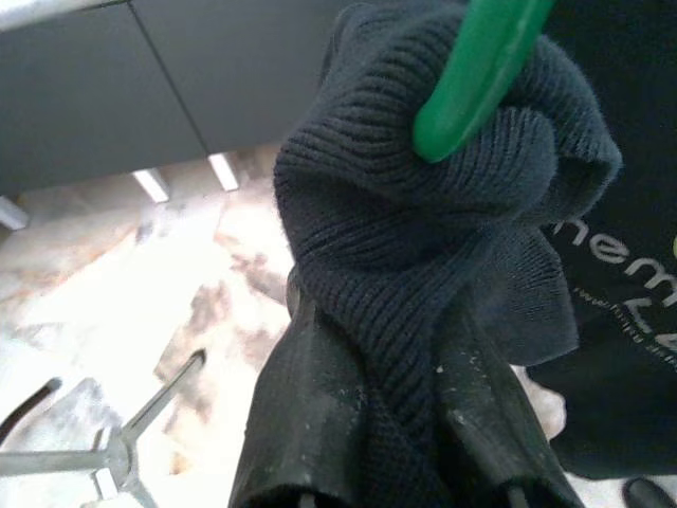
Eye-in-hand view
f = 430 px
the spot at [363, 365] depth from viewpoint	6.1 centimeters
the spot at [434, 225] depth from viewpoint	6.3 centimeters
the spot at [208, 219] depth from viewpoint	104.9 centimeters
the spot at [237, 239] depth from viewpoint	100.9 centimeters
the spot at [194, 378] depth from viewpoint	85.2 centimeters
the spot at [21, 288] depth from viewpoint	102.3 centimeters
